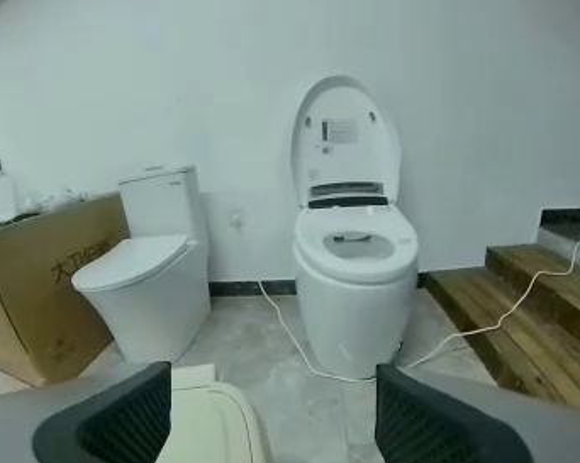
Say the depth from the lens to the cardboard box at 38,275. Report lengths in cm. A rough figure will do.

65

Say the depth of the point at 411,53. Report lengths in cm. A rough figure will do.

94

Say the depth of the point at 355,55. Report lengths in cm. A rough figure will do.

97

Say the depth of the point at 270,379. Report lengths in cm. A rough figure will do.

79

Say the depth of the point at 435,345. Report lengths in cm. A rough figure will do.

85

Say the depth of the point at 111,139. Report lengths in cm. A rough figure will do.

114

